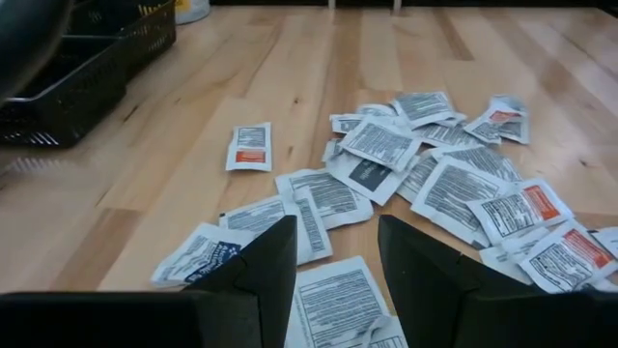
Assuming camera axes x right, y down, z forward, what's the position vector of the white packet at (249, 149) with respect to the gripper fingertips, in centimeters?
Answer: (-5.8, -4.0, 13.3)
